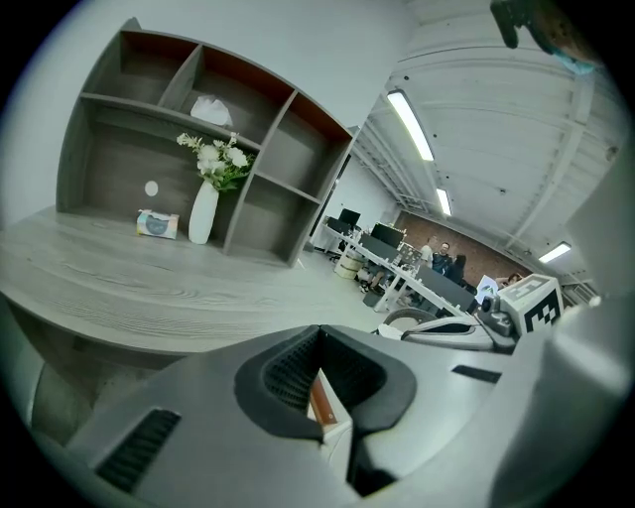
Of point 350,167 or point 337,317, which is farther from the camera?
point 350,167

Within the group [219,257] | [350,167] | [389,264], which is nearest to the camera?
[219,257]

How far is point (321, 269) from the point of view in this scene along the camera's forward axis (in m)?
2.971

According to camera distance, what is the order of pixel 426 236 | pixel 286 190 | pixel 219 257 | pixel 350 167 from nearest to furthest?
pixel 219 257 < pixel 286 190 < pixel 350 167 < pixel 426 236

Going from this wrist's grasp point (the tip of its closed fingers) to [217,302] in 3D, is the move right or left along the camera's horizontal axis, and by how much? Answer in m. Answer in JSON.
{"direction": "left", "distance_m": 0.211}

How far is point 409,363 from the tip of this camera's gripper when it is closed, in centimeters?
7.1

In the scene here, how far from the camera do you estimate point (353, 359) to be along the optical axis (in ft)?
0.210

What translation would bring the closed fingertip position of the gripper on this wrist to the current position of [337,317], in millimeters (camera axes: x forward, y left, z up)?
(294, -45, -127)

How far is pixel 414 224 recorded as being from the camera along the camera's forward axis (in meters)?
4.763

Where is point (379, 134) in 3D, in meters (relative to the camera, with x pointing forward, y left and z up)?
(2.164, -1.088, 2.173)

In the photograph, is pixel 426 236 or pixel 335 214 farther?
pixel 426 236

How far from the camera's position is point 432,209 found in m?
4.063

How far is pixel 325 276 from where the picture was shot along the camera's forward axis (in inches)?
107.49

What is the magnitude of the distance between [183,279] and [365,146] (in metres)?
3.940

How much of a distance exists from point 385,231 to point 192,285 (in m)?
2.688

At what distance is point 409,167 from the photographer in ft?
9.171

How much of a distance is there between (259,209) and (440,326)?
1.974 feet

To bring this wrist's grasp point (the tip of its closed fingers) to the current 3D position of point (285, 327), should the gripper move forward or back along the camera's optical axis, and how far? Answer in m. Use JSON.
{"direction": "forward", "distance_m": 0.178}

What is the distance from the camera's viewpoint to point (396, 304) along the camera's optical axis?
119.93 inches

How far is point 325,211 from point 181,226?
3515 mm

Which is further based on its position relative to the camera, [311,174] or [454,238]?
[454,238]

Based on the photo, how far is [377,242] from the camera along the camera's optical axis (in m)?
2.488

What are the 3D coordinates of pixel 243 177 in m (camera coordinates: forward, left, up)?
(0.394, 0.228, 0.234)

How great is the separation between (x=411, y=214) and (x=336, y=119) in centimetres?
569.2

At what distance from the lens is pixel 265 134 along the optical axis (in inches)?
16.04

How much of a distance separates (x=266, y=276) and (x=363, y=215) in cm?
441.2

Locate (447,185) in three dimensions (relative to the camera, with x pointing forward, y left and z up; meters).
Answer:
(2.588, -2.918, 1.579)
